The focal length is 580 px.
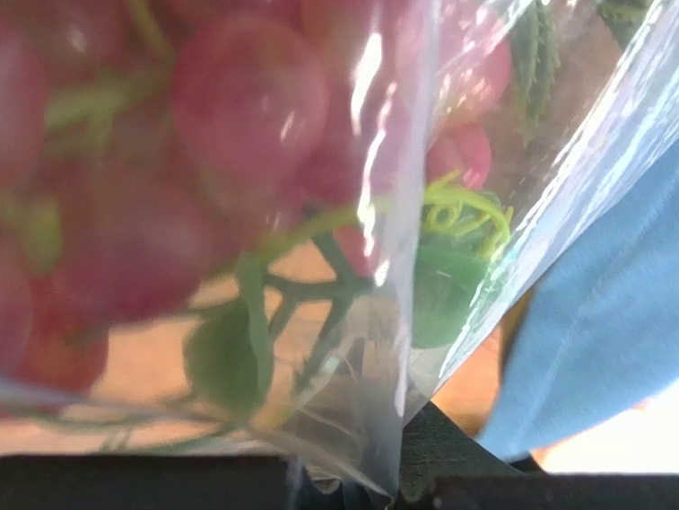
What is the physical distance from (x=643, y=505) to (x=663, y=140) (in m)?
0.206

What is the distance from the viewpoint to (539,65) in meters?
0.172

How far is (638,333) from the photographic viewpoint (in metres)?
0.227

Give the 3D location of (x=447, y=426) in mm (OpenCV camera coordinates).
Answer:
(17, 27, 90)

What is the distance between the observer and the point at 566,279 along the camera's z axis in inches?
8.61

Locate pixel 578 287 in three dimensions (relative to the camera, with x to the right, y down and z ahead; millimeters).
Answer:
(93, 13, 219)

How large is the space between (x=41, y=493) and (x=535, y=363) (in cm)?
21.3

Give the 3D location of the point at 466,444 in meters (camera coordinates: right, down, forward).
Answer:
(0.019, 0.027, 0.082)

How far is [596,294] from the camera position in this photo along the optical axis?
0.721 feet

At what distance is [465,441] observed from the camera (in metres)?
0.084

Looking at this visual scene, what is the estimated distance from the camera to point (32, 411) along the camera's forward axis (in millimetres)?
158

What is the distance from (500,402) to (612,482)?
20.2 cm

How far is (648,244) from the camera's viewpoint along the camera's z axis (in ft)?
0.702

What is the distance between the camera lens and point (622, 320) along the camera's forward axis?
224 millimetres

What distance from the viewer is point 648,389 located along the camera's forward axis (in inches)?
9.38
